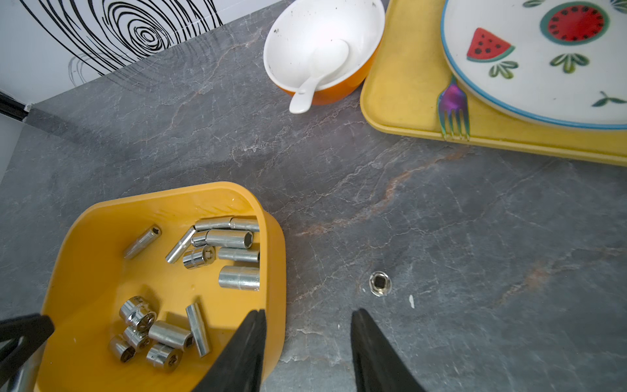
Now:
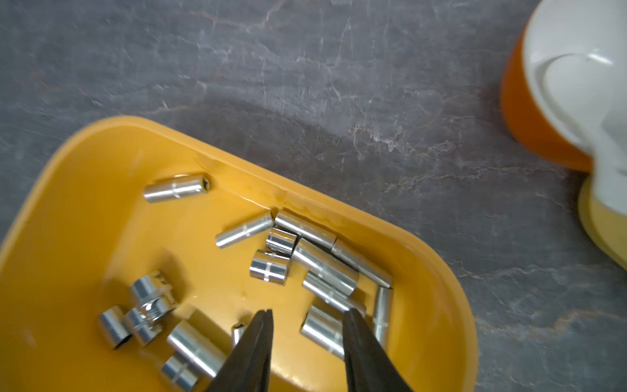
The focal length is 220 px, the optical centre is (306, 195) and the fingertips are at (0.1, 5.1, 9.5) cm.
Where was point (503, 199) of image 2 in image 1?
[326, 139]
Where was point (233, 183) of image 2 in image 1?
[171, 220]
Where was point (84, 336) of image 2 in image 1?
[102, 360]
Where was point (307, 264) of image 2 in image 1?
[217, 242]
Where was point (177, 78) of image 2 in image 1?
[133, 182]
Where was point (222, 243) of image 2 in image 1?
[170, 259]
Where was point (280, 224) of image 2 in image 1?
[198, 228]
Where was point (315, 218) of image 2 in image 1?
[217, 213]
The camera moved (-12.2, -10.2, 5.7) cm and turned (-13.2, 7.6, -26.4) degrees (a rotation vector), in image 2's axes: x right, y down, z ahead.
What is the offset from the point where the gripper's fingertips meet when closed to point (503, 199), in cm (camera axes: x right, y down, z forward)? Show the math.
Same point in image 1: (326, 139)
Lens distortion: small
Corrected for the turn = (326, 139) rotated by (13.2, -7.6, 26.4) degrees = (335, 93)
Parallax in x = 335 - 503 = -168 px
Pixels from centre = 335 - 306 = 29 px
Depth = (focal length × move right - pixels from centre × move ahead) / parallax = (220 × (-12.2) - 29 × 5.7) / (-168) = (-2684 - 165.3) / (-168) = -2849.3 / (-168) = 17.0 cm
Right of the camera = (x - centre x) × depth / focal length = (503 - 306) × 17.0 / 220 = 15.2 cm
Down from the camera = (y - centre y) × depth / focal length = (199 - 195) × 17.0 / 220 = 0.3 cm
From the fingertips = (right, down, depth) - fingertips = (15.2, 0.3, 17.0) - (0.1, 5.1, 9.5) = (15.1, -4.8, 7.5) cm
Between the fingers? no
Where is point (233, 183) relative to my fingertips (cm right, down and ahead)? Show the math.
Same point in image 1: (171, 220)
Lens distortion: small
Corrected for the turn = (171, 220) rotated by (13.2, -7.6, 26.4) degrees = (138, 92)
Parallax in x = 138 - 233 = -95 px
Pixels from centre = 138 - 306 = -168 px
Depth = (focal length × move right - pixels from centre × move ahead) / parallax = (220 × (-12.2) - (-168) × 5.7) / (-95) = (-2684 - (-957.6)) / (-95) = -1726.4 / (-95) = 18.2 cm
Right of the camera = (x - centre x) × depth / focal length = (233 - 306) × 18.2 / 220 = -6.0 cm
Down from the camera = (y - centre y) × depth / focal length = (183 - 195) × 18.2 / 220 = -1.0 cm
From the fingertips = (right, down, depth) - fingertips = (-6.0, -1.0, 18.2) - (0.1, 5.1, 9.5) = (-6.1, -6.1, 8.7) cm
Between the fingers? no
